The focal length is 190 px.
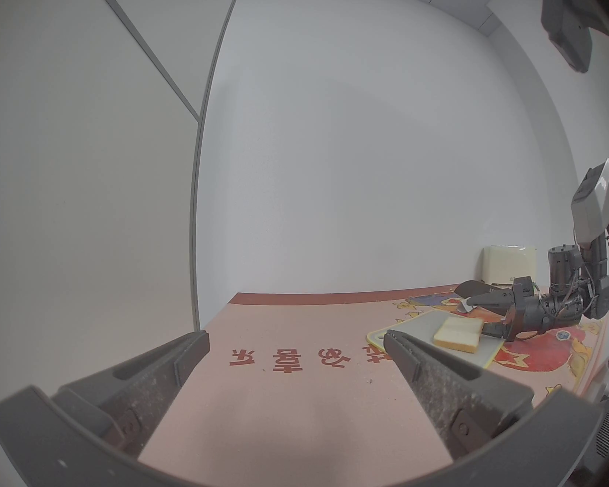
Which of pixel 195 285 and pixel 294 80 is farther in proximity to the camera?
pixel 294 80

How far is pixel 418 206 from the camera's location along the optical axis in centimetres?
66.8

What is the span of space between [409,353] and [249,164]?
0.67m

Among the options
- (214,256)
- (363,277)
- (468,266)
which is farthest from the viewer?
(468,266)

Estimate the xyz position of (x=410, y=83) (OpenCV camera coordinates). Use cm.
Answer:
(51.0, -73.8, 67.1)

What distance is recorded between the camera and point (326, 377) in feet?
0.72

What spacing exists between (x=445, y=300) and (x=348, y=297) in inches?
12.01

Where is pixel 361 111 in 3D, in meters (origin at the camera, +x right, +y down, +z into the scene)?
(0.231, -0.514, 0.648)

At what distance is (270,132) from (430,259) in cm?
75.8

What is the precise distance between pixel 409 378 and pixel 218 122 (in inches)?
32.15

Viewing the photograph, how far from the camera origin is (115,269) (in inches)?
5.79

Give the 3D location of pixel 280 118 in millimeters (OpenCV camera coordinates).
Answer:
(-80, -452, 619)

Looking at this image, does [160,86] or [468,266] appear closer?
[160,86]

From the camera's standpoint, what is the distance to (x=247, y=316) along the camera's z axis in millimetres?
418

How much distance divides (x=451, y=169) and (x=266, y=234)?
816mm

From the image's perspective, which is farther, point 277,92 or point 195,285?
point 277,92

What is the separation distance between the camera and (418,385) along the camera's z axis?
0.216 feet

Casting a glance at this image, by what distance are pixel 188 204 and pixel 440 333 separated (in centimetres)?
50.8

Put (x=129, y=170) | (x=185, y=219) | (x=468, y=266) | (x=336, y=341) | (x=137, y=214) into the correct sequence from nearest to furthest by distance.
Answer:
(x=129, y=170)
(x=137, y=214)
(x=185, y=219)
(x=336, y=341)
(x=468, y=266)

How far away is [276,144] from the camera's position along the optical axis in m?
0.62

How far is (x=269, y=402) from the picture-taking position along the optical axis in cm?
17.2

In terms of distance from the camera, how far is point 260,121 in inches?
24.11

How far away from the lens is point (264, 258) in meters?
0.62
